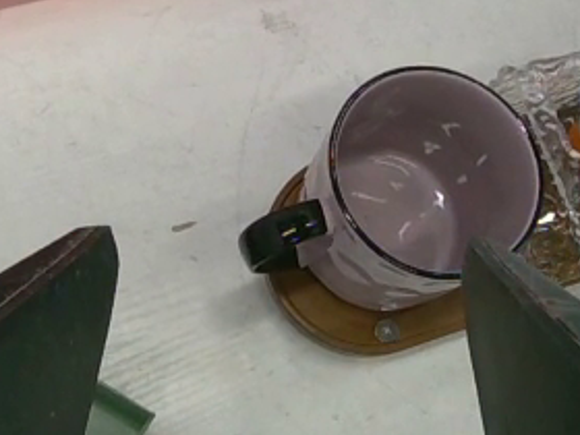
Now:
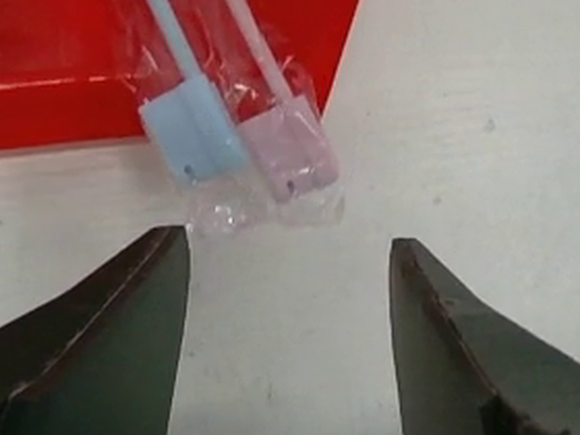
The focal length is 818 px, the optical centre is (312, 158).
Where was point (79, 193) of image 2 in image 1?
out of view
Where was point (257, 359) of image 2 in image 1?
[343, 60]
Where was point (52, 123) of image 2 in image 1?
out of view
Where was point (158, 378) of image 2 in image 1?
on the gripper
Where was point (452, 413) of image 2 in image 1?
on the gripper
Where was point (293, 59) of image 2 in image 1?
out of view
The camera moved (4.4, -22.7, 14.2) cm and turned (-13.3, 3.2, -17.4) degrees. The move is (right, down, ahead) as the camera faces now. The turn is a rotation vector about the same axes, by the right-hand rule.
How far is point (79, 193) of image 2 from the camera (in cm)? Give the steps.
In image 1: out of view, so can't triangulate
Depth by eye ≈ 27.8 cm
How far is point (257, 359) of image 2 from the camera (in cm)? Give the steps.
In image 1: (343, 60)
Lens distortion: small
Corrected for the turn = (343, 60) rotated by (13.3, -3.2, 17.4) degrees = (357, -131)
Shift in y = -131 - 359 = -490 px
Pixels from centre = -131 - 158 = -289 px
Depth = (focal length · move down - pixels from centre · move ahead) / shift = (818 · (-22.7) - (-289) · 14.2) / (-490) = (-18568.6 - (-4103.8)) / (-490) = -14464.8 / (-490) = 29.5 cm
